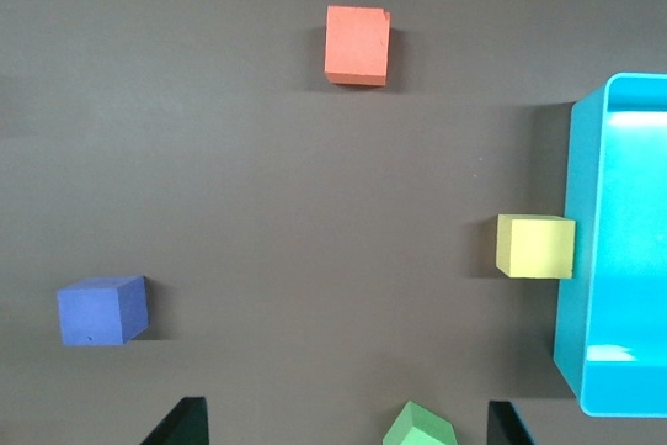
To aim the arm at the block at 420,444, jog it 5 centimeters to the right and 20 centimeters down.
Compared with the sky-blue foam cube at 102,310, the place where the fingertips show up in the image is lower.
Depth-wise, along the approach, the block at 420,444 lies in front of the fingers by 31 centimeters.
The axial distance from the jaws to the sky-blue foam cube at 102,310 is 31 centimeters.
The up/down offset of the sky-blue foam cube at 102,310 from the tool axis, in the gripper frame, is 5 centimeters down.
